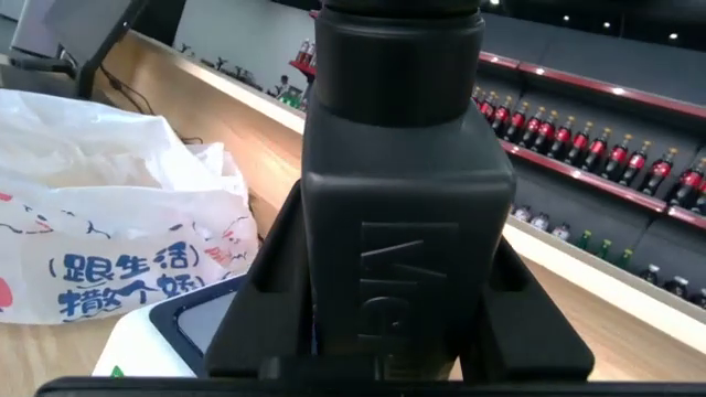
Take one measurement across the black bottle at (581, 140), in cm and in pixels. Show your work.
Real span ≈ 21.8 cm
Opposite edges: (570, 164), (590, 122)
Span in the image = sqrt((590 - 570)^2 + (164 - 122)^2) = 47 px
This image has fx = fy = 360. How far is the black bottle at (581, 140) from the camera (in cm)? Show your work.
Distance = focal length * real span / span in the image = 360 * 21.8 / 47 = 167.0 cm
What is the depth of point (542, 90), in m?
1.825
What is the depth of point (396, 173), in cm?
6.0
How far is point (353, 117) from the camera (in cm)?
6.9
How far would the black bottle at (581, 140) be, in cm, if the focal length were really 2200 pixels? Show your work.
Distance = focal length * real span / span in the image = 2200 * 21.8 / 47 = 1020.4 cm
